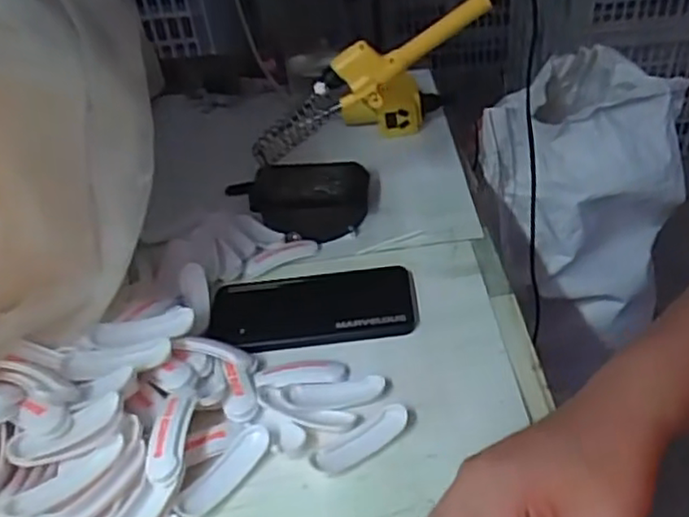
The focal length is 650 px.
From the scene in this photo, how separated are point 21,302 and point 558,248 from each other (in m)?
0.555

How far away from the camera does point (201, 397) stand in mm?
449

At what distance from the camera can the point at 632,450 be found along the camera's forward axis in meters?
0.266

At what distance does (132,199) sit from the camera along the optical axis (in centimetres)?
44.5

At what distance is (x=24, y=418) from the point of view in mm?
425

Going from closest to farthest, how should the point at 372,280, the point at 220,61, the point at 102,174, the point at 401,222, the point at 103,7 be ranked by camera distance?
the point at 103,7 < the point at 102,174 < the point at 372,280 < the point at 401,222 < the point at 220,61

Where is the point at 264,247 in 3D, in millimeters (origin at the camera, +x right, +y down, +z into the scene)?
(-69, -9, 595)

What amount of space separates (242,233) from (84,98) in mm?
240

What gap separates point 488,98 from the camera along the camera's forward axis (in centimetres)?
243.3

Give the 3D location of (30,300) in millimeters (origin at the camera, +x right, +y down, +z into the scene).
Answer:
(-213, 31, 475)

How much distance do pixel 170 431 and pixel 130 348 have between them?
7.9 cm

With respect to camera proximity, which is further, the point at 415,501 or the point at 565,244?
the point at 565,244

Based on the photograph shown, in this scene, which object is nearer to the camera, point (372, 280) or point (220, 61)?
point (372, 280)

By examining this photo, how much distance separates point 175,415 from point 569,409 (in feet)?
0.813

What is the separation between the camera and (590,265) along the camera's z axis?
777 millimetres

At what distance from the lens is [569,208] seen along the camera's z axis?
0.748 metres

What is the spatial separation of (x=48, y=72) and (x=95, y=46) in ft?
0.108

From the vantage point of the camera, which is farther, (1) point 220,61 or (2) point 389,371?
(1) point 220,61

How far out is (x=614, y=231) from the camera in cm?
78.1

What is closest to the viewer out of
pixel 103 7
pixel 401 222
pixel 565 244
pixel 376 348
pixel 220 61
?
pixel 103 7

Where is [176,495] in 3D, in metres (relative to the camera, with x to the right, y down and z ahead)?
(-0.101, 0.145, 0.402)

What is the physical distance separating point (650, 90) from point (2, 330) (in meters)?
0.704

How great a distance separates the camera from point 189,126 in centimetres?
84.6
